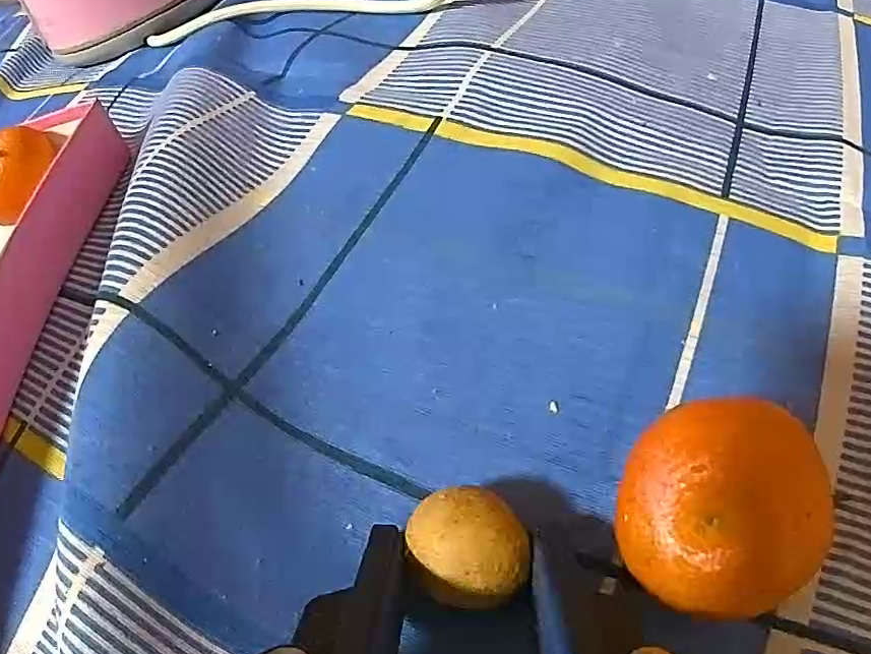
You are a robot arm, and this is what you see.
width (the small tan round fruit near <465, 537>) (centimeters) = 2
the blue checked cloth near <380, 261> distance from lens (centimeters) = 17
